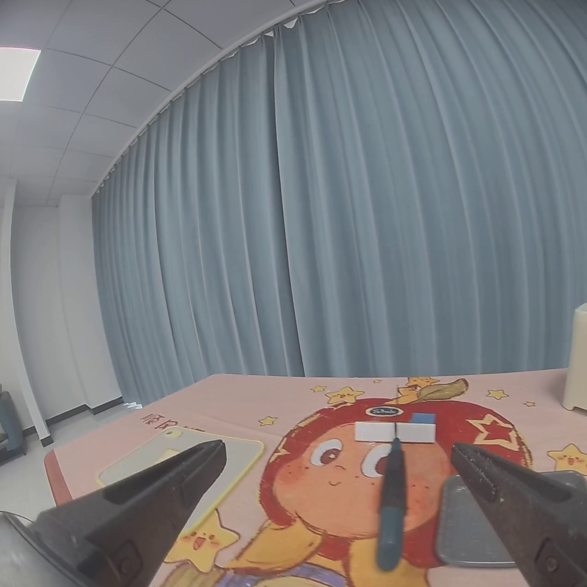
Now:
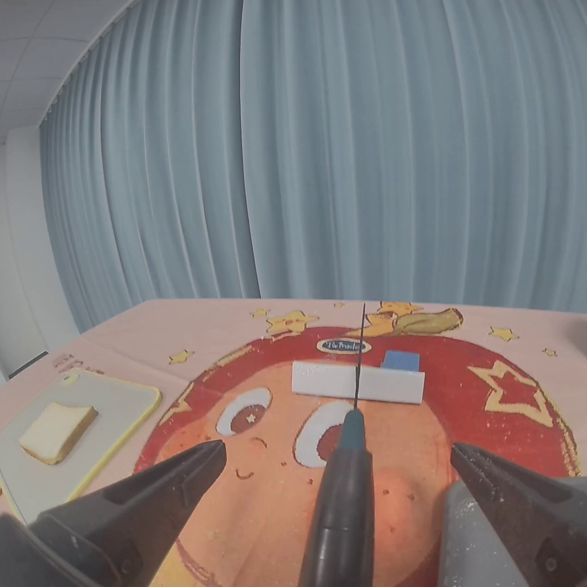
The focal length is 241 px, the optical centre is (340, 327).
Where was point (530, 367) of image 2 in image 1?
[510, 416]
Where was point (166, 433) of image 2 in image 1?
[276, 467]
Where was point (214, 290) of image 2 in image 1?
[261, 365]
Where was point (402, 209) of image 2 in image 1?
[421, 293]
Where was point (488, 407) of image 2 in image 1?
[476, 442]
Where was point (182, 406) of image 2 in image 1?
[282, 451]
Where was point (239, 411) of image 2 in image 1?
[323, 452]
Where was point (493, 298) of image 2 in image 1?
[508, 358]
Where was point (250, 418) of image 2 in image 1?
[331, 456]
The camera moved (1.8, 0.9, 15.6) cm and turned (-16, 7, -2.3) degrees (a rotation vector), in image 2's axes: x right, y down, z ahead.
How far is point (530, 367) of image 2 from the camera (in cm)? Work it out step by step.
Match in image 1: (510, 416)
Lens distortion: too large to triangulate
Estimated depth ≈ 21.3 cm
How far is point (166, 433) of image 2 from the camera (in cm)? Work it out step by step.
Match in image 1: (276, 467)
Lens distortion: too large to triangulate
Estimated depth ≈ 16.9 cm
